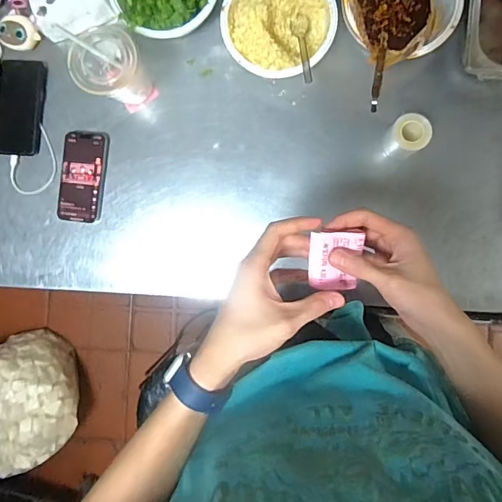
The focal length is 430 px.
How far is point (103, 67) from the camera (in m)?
0.600
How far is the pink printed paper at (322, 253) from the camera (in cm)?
41.7
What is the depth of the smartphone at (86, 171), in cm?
70.6
